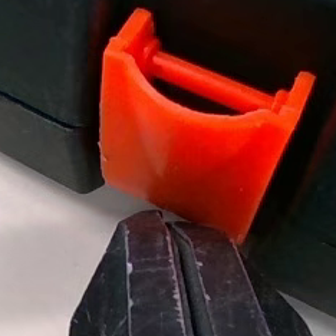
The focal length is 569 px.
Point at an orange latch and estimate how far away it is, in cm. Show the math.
Position in the image: (204, 150)
Edge pixels: (100, 79), (281, 161)
Size in pixels = sqrt((281 - 100)^2 + (161 - 79)^2) = 199 px
Real size: about 2.6 cm
Depth = focal length * real size / size in pixels = 569 * 2.6 / 199 = 7.4 cm
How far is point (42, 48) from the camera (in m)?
0.078
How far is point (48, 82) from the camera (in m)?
0.083
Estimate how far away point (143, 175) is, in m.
0.084
